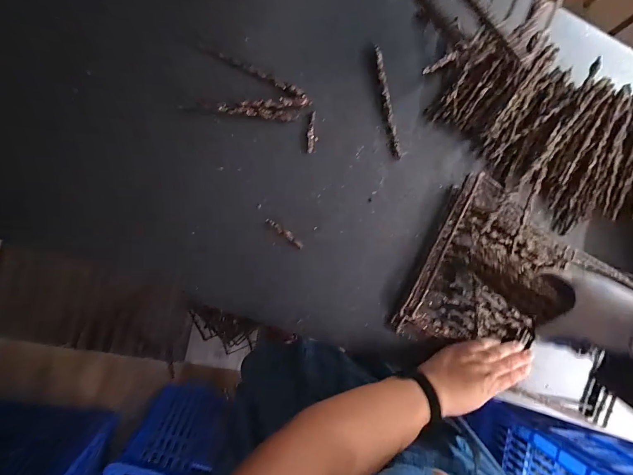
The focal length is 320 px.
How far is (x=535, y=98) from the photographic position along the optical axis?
45.6 centimetres

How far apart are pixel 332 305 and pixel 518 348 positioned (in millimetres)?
261

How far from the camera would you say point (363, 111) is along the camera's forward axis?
431mm

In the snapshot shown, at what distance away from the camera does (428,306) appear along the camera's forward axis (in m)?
0.430

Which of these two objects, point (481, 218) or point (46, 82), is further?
point (481, 218)

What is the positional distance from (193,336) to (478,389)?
79.2cm

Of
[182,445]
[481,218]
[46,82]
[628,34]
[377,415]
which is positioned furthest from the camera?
[628,34]

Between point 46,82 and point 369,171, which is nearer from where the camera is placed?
point 46,82

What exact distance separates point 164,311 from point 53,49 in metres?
0.779

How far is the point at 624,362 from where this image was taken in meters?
0.293

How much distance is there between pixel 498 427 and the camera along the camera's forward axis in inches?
30.66

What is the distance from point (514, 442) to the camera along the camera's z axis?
716 millimetres

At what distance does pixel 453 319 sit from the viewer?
438 millimetres

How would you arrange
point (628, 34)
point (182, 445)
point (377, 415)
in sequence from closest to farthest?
point (377, 415) → point (182, 445) → point (628, 34)

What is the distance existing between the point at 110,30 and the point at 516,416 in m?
1.050

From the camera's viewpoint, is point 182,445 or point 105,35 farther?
point 182,445

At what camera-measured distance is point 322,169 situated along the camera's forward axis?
0.416 metres

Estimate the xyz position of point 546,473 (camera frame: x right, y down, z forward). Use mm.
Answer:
(455, 467, 633)

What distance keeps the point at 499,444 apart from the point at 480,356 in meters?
0.552

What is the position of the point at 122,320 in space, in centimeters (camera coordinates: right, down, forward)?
(-50.2, 21.5, 82.8)

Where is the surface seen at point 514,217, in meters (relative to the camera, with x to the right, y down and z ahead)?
(0.274, -0.028, 0.445)

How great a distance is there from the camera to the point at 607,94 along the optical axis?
1.431ft

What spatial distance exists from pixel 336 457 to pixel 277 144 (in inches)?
13.18
